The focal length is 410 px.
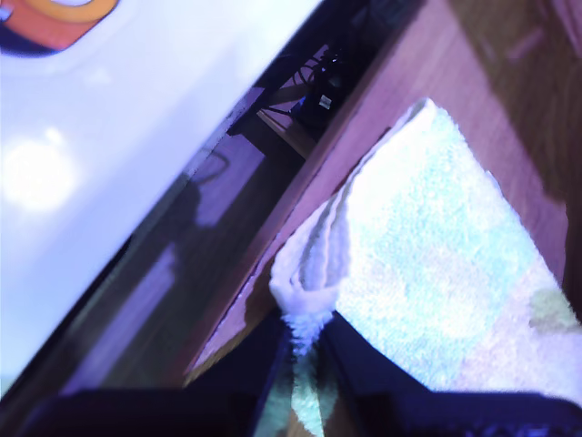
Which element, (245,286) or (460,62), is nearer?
(245,286)

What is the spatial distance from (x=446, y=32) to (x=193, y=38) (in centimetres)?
13.4

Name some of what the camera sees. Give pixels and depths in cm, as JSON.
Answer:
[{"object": "bright white slab", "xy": [118, 155], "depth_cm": 12.5}]

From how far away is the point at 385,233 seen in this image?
0.160m

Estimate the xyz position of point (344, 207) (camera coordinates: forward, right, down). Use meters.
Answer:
(0.154, 0.018, -0.005)

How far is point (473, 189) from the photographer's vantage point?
0.185m

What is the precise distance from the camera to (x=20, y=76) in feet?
0.378

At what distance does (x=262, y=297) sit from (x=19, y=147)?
81 millimetres

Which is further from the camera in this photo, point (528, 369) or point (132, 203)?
point (528, 369)

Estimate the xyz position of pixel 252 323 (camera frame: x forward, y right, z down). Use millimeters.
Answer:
(131, -14, 33)

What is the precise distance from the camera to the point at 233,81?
14.8 centimetres

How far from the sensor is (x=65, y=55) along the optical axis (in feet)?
0.399

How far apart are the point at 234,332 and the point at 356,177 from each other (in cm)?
7.3

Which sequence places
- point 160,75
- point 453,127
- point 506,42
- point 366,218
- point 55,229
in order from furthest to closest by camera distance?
point 506,42, point 453,127, point 366,218, point 160,75, point 55,229

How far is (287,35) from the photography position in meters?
0.165

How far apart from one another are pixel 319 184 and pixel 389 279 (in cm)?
4.4

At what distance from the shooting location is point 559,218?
0.234 meters

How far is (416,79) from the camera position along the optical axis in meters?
0.193
